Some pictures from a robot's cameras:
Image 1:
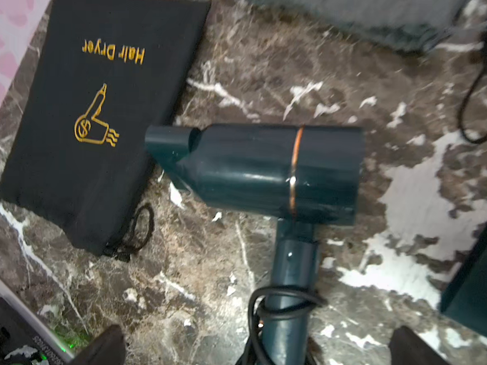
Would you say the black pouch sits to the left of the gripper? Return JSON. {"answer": true}
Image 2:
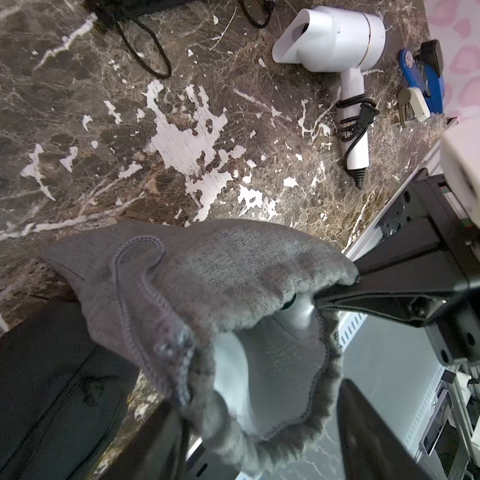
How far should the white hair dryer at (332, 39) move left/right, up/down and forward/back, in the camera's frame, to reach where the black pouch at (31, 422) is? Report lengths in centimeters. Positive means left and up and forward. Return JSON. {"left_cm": 22.3, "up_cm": -32.9, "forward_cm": -16.1}
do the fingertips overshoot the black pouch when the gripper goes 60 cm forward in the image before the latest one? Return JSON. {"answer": true}
